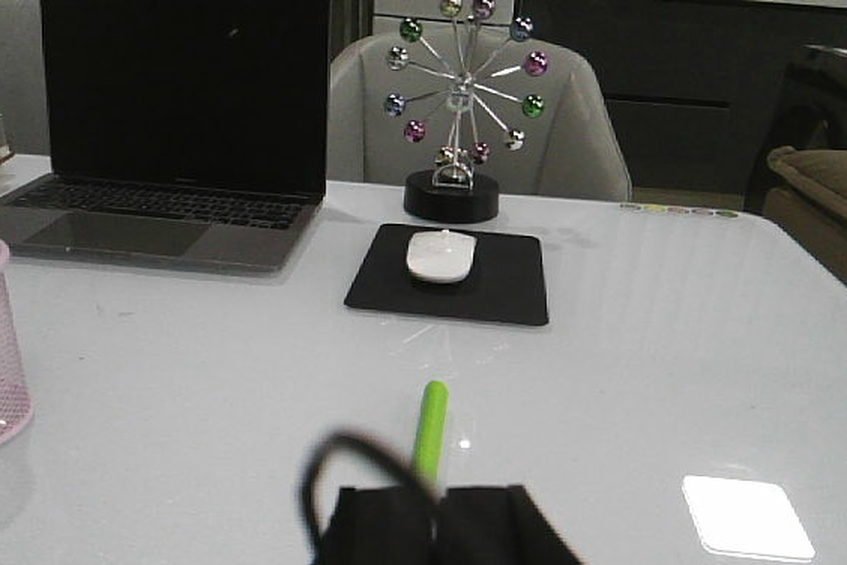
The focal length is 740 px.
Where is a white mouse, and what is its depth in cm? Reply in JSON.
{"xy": [440, 256], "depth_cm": 63.3}
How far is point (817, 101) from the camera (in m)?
1.857
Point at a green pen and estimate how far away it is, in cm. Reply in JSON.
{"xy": [427, 457], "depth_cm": 39.9}
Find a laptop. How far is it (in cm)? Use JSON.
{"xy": [182, 101], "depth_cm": 78.0}
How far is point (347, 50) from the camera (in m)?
1.037
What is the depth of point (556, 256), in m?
0.712
